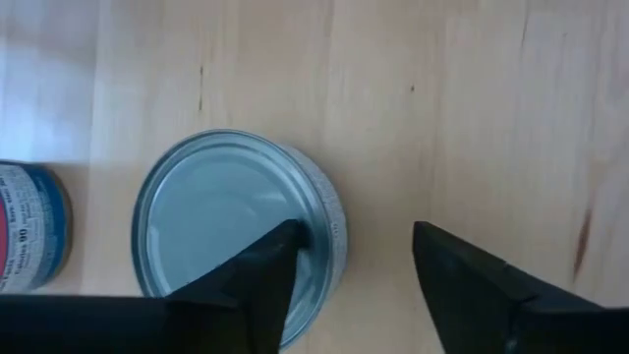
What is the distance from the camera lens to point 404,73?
0.399 ft

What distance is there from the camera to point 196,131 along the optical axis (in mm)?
147

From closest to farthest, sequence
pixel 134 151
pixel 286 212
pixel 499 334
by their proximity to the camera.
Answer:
pixel 499 334, pixel 286 212, pixel 134 151

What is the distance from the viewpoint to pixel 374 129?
0.124m

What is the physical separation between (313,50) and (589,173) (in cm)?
10.9

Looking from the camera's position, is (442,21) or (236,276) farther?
(442,21)

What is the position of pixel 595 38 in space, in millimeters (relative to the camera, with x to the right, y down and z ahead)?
(92, -47, 105)

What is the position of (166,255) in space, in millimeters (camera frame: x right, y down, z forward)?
(-56, 28, 117)

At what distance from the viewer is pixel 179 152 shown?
0.368ft

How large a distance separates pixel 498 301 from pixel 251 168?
7.7 centimetres

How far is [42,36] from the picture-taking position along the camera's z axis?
0.175 m

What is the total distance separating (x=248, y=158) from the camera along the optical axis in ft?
0.342

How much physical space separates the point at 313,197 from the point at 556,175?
83 mm

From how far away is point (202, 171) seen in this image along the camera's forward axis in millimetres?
110

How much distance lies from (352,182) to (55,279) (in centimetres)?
17.0

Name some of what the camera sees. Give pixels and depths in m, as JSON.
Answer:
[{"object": "silver-topped tin", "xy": [237, 231], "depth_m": 0.110}]

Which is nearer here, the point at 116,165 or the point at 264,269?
the point at 264,269

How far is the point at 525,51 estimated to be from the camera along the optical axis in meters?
0.111
